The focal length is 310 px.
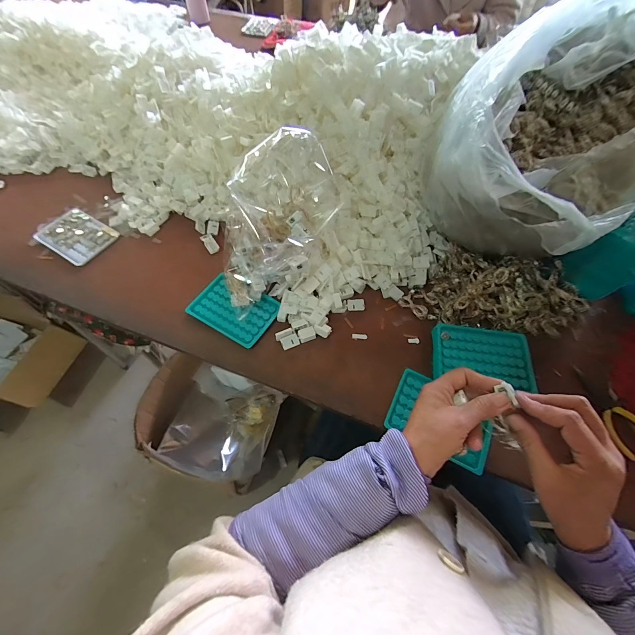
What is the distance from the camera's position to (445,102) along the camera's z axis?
0.551 metres

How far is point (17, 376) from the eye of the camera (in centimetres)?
105.3

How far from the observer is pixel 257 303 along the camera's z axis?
1.732 feet

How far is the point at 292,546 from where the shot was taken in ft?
0.967

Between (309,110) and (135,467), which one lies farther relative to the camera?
(135,467)

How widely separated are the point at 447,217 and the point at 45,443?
1.425 m

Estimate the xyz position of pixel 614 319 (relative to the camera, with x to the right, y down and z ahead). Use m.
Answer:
(0.510, 0.004, 0.541)

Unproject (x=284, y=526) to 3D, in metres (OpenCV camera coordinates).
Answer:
(-0.032, 0.201, 0.303)

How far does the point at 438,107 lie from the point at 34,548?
1544 mm

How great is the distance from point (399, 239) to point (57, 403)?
129.6 cm

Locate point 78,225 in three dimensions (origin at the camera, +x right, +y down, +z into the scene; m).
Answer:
(-0.458, -0.176, 0.603)

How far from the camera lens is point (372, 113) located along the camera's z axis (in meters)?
0.534

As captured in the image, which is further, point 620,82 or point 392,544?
point 620,82

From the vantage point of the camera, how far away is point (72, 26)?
79.9 cm

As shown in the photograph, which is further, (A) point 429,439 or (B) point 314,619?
(A) point 429,439

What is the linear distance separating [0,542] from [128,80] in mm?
1320

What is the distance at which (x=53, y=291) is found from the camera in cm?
53.0

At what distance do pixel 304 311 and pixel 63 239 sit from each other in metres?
0.481

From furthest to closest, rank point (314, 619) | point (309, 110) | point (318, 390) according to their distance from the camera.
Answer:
point (309, 110), point (318, 390), point (314, 619)

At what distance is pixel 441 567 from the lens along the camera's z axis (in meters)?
0.261

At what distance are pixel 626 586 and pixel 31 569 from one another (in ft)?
4.505

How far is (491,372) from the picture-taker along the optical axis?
1.479ft

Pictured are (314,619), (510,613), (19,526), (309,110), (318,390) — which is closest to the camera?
(314,619)
